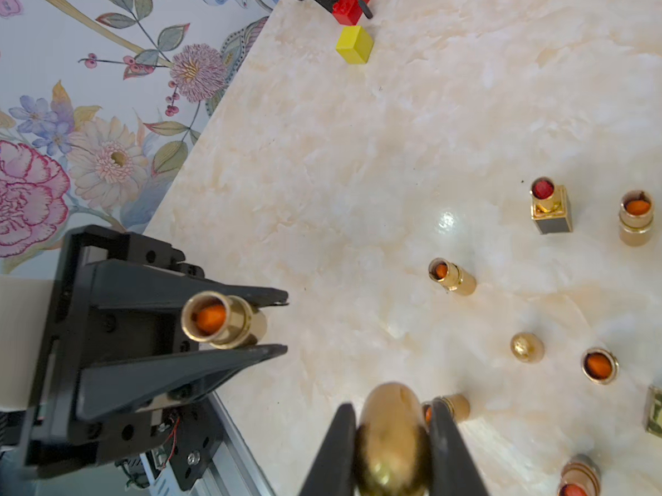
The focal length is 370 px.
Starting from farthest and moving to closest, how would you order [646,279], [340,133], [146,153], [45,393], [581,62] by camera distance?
[146,153], [340,133], [581,62], [646,279], [45,393]

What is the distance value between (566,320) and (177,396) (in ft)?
0.792

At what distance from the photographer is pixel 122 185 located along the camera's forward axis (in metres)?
0.672

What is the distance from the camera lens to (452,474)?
7.1 cm

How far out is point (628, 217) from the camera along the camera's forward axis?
0.189m

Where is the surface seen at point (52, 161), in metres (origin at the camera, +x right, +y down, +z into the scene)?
(-0.391, -0.119, 0.602)

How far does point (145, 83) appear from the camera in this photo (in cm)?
61.8

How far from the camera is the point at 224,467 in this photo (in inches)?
16.48

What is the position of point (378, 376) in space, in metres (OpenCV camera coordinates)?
(0.044, 0.103, 0.330)

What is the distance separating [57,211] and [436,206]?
587 mm

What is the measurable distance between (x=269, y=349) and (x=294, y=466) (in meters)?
0.237

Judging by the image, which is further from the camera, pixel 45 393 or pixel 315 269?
pixel 315 269

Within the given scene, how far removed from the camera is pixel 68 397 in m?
0.175

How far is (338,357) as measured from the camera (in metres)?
0.362

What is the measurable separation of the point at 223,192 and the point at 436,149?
12.87 inches

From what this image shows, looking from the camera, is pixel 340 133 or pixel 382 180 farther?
pixel 340 133

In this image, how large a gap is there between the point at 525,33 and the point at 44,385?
40.6 cm

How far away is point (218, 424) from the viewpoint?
438 millimetres

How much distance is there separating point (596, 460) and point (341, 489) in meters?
0.235

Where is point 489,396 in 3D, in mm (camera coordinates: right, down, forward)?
(118, 102, 268)

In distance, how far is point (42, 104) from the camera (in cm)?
56.4

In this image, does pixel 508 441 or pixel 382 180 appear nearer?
pixel 508 441

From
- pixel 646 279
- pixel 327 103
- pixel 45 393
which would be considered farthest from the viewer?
pixel 327 103
